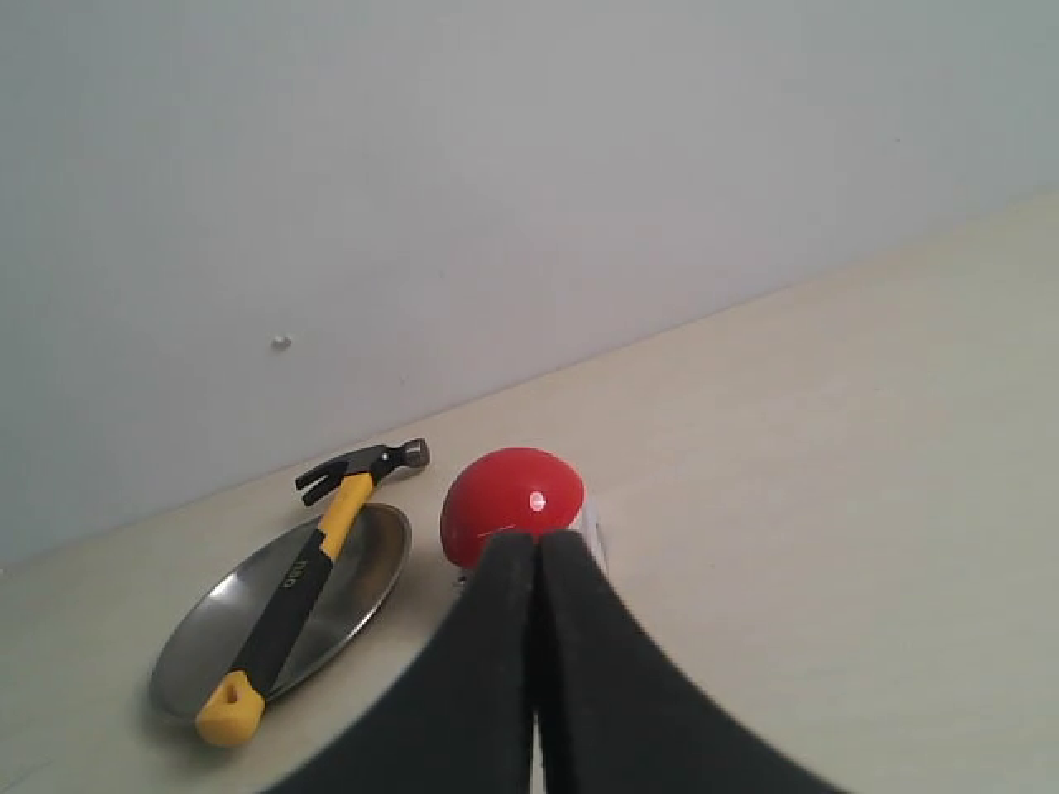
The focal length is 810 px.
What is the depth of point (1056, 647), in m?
0.31
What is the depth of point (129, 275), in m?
0.78
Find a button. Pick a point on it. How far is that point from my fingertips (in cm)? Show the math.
Where the fingertips would meet: pixel (537, 594), depth ≈ 12.0 cm
Button: pixel (510, 493), depth ≈ 46.1 cm
Forward = object depth - fingertip depth = 46.1 - 12.0 = 34.1 cm
Right of the fingertips ≈ -1.1 cm
Down from the fingertips ≈ 3.9 cm
Straight-line distance = sqrt(forward^2 + right^2 + down^2) = sqrt(34.1^2 + (-1.1)^2 + 3.9^2) = 34.3 cm
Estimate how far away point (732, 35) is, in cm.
58.6
